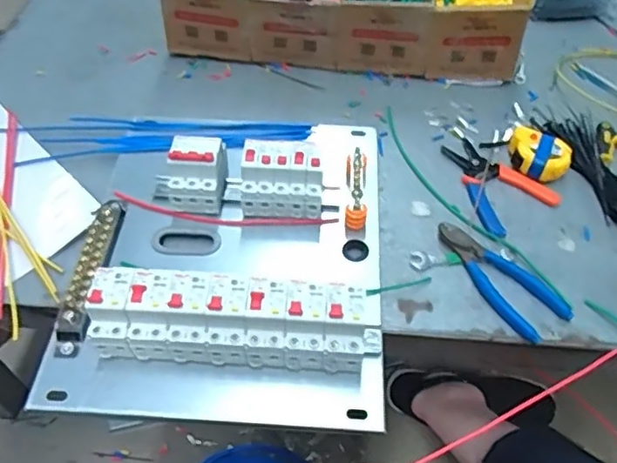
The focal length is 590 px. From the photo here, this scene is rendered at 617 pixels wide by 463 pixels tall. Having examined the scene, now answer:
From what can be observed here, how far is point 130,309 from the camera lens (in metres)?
0.53

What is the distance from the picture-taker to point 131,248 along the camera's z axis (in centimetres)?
64.8

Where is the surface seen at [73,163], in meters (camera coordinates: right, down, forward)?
(-0.297, -0.086, 0.740)

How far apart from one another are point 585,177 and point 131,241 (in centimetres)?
56.6

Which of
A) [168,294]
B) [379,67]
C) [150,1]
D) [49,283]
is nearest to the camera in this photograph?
[168,294]

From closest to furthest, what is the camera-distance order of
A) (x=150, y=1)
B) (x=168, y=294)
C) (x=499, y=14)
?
(x=168, y=294) < (x=499, y=14) < (x=150, y=1)

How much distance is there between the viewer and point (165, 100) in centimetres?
86.1

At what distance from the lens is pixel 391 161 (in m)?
0.78

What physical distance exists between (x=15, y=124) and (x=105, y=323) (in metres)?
0.40

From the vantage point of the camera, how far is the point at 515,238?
699 mm

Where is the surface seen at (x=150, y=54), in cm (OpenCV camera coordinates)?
(-24.3, -27.3, 90.1)

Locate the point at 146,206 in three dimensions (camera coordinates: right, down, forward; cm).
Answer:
(-18.9, -2.9, 68.6)

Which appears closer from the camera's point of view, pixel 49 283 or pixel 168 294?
pixel 168 294

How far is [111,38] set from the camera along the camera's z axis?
40.60 inches

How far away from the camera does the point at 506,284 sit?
0.65m

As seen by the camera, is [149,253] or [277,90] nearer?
[149,253]

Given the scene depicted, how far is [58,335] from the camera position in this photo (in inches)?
22.48

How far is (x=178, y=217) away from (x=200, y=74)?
316 millimetres

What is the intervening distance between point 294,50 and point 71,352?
0.53 metres

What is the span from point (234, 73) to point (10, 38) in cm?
36.4

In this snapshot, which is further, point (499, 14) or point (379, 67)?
point (379, 67)

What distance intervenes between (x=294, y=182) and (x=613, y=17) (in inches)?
28.76

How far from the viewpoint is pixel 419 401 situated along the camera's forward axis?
0.92 m
